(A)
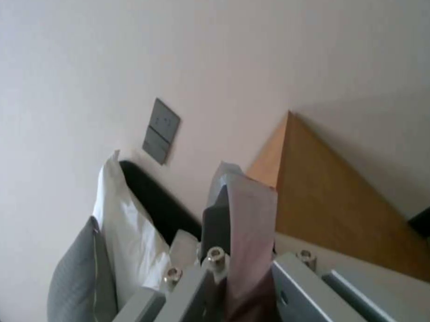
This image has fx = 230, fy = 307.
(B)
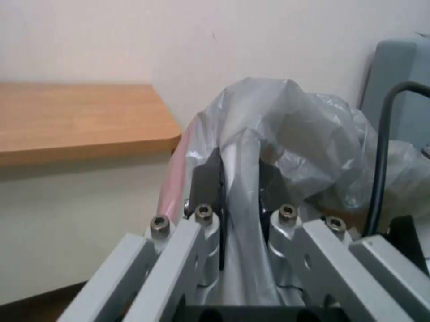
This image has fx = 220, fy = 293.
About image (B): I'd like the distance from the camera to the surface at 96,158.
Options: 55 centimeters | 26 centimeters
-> 26 centimeters
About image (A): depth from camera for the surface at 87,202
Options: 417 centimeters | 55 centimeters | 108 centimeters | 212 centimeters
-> 108 centimeters
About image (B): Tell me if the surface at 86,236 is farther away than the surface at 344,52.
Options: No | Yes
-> No
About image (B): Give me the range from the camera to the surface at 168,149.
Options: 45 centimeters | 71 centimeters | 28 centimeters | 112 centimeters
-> 28 centimeters
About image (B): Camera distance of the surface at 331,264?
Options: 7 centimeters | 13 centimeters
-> 7 centimeters
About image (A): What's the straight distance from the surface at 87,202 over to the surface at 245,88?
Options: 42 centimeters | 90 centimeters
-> 90 centimeters
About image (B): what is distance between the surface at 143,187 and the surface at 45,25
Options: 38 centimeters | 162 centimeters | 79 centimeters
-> 38 centimeters
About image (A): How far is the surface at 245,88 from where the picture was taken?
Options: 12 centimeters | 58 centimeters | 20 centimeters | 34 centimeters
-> 58 centimeters
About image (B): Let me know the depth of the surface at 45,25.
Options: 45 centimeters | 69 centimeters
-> 45 centimeters
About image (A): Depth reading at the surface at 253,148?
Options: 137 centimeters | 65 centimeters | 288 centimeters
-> 65 centimeters
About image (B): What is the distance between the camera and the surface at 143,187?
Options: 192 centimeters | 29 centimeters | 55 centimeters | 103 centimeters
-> 29 centimeters
